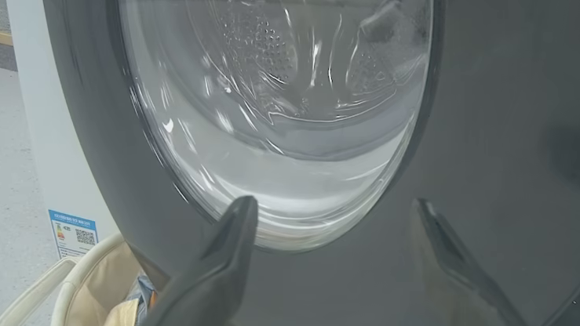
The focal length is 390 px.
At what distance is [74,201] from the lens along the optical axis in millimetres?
564

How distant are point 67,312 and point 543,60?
43.9cm

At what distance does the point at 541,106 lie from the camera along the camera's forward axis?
109mm

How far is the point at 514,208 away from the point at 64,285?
42.3 cm

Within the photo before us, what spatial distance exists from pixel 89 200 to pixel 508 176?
1.819ft

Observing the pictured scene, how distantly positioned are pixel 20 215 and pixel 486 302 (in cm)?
89.1

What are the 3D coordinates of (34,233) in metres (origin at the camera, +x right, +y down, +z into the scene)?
(-0.449, 0.125, 0.744)

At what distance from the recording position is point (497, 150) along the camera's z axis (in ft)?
0.402

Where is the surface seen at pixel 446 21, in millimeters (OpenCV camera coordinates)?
(52, -48, 126)

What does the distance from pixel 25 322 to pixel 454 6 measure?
538mm

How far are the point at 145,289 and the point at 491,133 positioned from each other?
1.341ft

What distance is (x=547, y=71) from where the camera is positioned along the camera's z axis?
10.7 cm

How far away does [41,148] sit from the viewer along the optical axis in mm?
523

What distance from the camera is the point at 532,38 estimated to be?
0.108 metres

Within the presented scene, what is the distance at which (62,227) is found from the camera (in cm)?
59.9

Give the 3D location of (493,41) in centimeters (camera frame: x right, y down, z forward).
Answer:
(6.4, -3.9, 11.6)

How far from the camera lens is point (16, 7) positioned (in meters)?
0.424

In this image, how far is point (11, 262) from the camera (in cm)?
68.2
